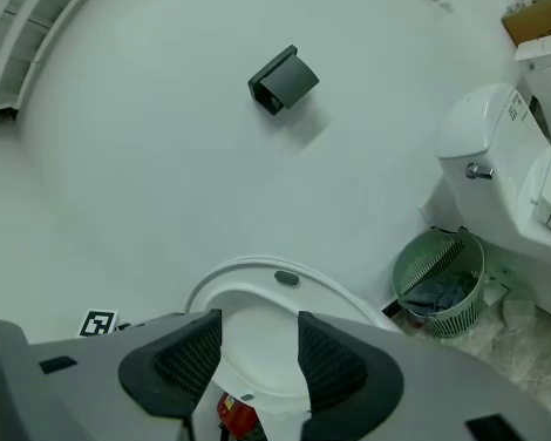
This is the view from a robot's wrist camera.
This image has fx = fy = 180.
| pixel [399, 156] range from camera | 57 cm |
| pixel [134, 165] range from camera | 56 cm |
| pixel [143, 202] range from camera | 60 cm |
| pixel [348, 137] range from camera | 56 cm |
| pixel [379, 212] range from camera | 62 cm |
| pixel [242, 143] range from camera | 56 cm |
